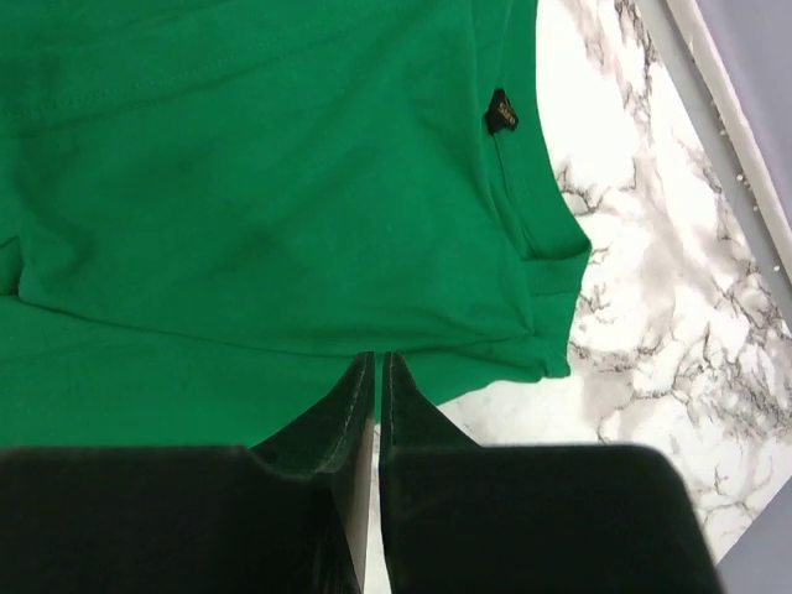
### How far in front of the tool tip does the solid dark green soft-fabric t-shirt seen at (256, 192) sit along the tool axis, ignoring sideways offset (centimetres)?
7.2

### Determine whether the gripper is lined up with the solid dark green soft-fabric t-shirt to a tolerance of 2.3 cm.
nope

